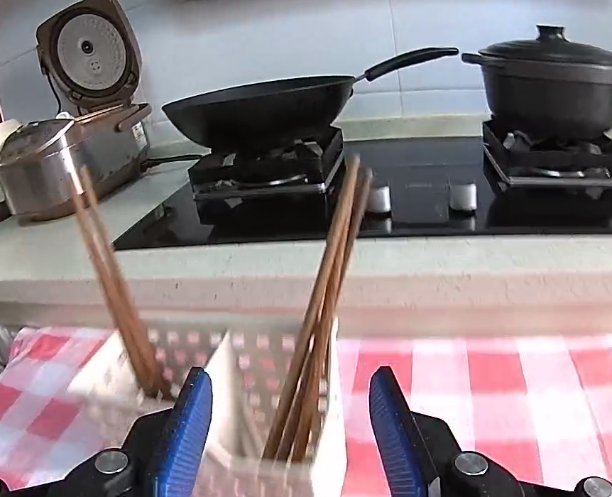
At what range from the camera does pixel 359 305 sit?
0.426 meters

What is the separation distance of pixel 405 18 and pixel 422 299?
26.72 inches

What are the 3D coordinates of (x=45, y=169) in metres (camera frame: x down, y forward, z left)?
(-0.151, 0.692, 0.473)

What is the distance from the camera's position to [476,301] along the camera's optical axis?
0.397m

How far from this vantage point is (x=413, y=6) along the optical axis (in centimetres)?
79.9

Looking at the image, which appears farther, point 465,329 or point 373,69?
point 373,69

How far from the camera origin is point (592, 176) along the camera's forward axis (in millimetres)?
525

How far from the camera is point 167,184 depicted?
81.8 centimetres

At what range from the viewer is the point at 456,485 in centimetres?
7.2

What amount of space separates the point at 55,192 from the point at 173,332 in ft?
1.918

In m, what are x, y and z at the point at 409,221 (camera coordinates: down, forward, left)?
(-0.031, 0.489, -0.117)

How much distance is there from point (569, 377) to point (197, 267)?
1.342 feet

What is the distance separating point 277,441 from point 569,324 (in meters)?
0.338

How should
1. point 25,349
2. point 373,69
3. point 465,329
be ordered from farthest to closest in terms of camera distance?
point 373,69 → point 25,349 → point 465,329

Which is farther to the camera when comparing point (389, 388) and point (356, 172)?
point (356, 172)

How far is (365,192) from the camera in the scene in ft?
0.809

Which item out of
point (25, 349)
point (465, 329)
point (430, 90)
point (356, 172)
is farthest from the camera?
point (430, 90)

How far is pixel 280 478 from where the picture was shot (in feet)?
0.705

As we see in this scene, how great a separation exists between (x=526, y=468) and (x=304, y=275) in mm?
271

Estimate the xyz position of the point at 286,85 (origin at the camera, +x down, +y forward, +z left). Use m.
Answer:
(-0.306, 0.784, 0.035)

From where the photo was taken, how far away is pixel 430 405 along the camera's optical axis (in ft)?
1.211

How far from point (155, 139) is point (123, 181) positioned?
0.773ft

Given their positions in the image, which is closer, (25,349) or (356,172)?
(356,172)
